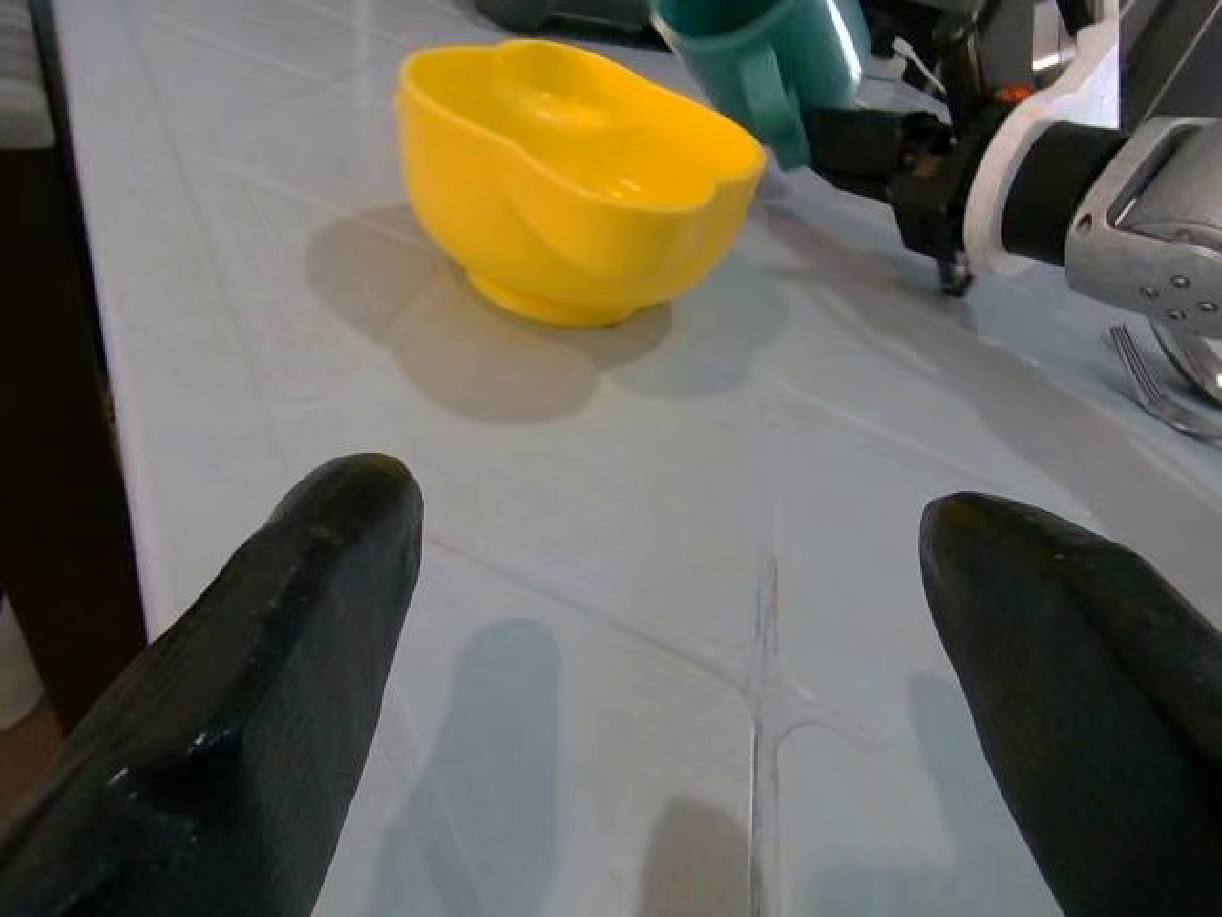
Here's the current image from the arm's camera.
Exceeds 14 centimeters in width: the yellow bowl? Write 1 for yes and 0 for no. 0
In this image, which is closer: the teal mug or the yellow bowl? yellow bowl
